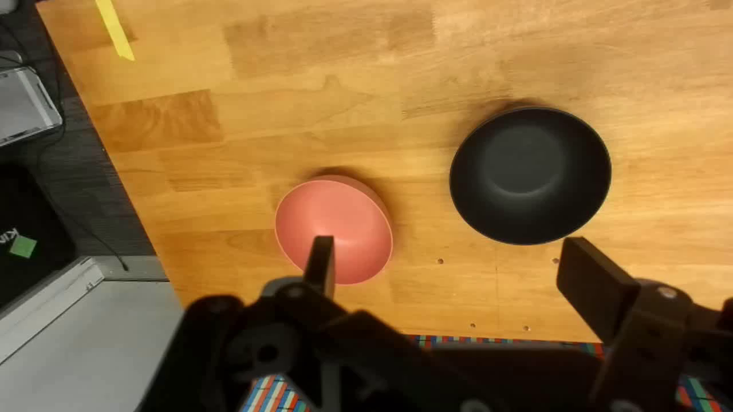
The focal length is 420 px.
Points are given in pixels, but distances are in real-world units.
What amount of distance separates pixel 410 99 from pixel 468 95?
0.234ft

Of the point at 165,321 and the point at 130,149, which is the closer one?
the point at 130,149

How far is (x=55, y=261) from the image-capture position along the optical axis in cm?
195.7

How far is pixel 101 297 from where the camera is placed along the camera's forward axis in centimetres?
202.5

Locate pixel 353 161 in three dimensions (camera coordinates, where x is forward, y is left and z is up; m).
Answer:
(0.589, 0.021, 0.066)

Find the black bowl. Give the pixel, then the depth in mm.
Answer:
(529, 174), 537 mm

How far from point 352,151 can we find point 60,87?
5.354ft

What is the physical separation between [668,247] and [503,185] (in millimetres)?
223

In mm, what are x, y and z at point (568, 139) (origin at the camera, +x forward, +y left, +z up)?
(501, -240, 81)

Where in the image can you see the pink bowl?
(338, 229)

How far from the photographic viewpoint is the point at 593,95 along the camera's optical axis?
0.475 meters

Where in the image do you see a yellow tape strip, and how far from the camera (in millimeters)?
(116,28), 579 millimeters

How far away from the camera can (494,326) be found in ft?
2.193

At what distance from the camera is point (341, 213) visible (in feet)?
2.066

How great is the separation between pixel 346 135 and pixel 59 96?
1648 millimetres

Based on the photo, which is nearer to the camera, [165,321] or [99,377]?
[99,377]

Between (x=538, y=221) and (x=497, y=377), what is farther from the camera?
(x=538, y=221)

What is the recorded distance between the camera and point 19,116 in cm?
157.8

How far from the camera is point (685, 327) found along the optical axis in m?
0.095

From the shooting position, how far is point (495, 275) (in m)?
0.623
